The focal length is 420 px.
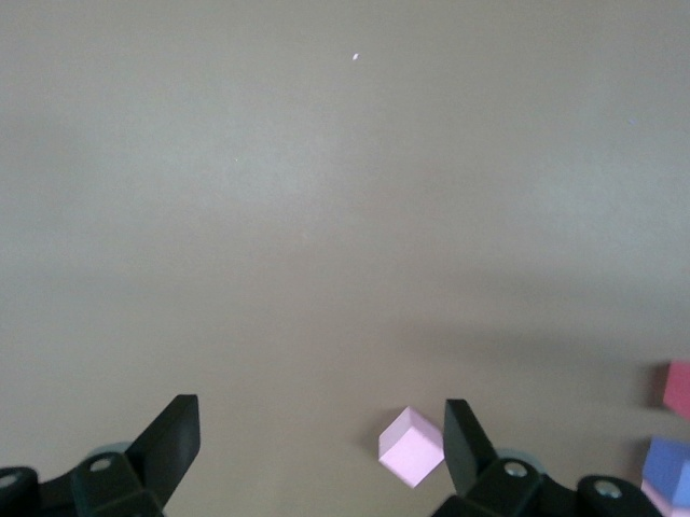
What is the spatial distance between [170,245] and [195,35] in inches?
11.29

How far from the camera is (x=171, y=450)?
0.128 m

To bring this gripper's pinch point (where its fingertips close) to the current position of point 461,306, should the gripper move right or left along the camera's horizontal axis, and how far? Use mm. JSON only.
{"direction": "right", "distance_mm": 165}

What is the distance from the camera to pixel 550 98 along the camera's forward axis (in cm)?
53.0

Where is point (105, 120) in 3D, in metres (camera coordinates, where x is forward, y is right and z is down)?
(0.578, -0.340, -0.200)

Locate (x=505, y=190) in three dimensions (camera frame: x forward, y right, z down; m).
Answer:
(0.549, 0.206, -0.096)

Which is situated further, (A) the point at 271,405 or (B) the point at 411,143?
(A) the point at 271,405

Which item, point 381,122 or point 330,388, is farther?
point 330,388

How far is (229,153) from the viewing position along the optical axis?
570 mm

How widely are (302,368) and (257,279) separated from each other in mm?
144

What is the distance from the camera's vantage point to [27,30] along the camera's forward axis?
1.875 ft

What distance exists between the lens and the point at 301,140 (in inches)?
22.09

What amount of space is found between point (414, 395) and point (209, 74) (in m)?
0.525

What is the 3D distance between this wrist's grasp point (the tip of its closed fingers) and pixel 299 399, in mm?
465

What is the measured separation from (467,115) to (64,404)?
0.724 m

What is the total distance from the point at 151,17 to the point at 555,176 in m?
0.578

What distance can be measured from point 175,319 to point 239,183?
0.219 meters

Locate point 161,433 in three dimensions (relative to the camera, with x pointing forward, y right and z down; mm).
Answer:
(121, -55, 50)

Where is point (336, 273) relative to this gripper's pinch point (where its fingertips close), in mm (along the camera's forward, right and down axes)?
(415, -6, -49)

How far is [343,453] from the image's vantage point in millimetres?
610

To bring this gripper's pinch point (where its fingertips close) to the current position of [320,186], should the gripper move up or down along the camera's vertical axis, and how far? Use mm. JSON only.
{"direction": "up", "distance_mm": 166}

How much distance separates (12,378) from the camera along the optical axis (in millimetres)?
637

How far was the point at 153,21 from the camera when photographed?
557mm

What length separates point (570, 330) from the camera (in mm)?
563

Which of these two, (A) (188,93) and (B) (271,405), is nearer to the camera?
(A) (188,93)
